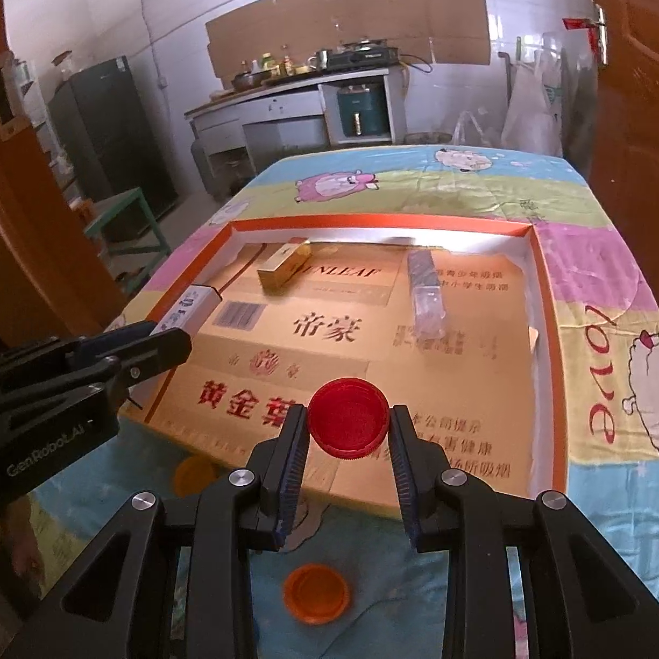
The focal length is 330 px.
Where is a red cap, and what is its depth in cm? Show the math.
Location: (349, 412)
Edge pixels: (348, 377), (348, 459)
Apparent span = 459 − 377 = 82 px
Actual span ≈ 3.0 cm
Distance = focal length × actual span / apparent span = 330 × 3.0 / 82 = 12.1 cm
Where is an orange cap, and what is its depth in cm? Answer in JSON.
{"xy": [197, 470], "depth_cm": 16.8}
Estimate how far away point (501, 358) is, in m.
0.193
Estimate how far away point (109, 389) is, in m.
0.094
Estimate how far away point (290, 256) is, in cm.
27.8
